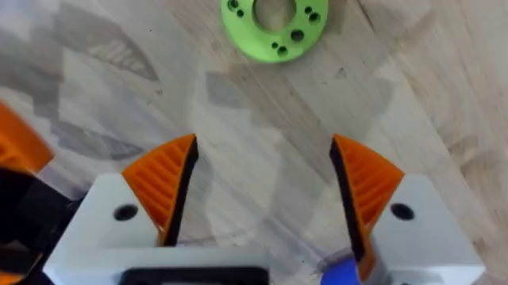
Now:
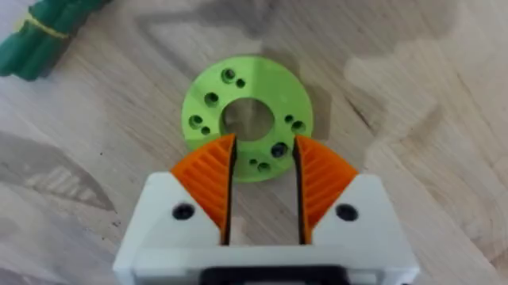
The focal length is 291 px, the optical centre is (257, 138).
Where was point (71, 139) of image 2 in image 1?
[127, 15]
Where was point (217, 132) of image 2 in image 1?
[249, 16]
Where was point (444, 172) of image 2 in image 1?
[425, 71]
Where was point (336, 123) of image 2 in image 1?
[345, 19]
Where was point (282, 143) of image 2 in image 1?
[300, 31]
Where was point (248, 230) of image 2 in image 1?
[263, 107]
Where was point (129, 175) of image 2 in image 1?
[172, 51]
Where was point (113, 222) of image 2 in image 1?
[157, 91]
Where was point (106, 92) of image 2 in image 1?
out of view
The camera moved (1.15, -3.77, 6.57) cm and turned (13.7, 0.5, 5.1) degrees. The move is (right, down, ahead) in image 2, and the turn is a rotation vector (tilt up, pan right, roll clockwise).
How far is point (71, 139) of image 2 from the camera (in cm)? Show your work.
Match in image 1: (127, 15)
Lens distortion: small
With the camera's turn undone = (127, 15) rotated by (-13.7, -0.5, -5.1) degrees = (125, 102)
Shift in x = 125 − 71 = 54 px
Pixels from centre = 125 − 257 = -132 px
Depth = (focal length × move right − pixels from centre × move ahead) / shift = (291 × 1.15 − (-132) × 6.57) / 54 = (334.65 − (-867.24)) / 54 = 1201.89 / 54 = 22.3 cm
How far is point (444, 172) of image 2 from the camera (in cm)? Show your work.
Match in image 1: (425, 71)
Lens distortion: small
With the camera's turn undone = (425, 71) rotated by (-13.7, -0.5, -5.1) degrees = (413, 128)
Shift in y = 128 − 172 = -44 px
Pixels from centre = 128 − 138 = -10 px
Depth = (focal length × move down − pixels from centre × move ahead) / shift = (291 × (-3.77) − (-10) × 6.57) / (-44) = (-1097.07 − (-65.7)) / (-44) = -1031.37 / (-44) = 23.4 cm
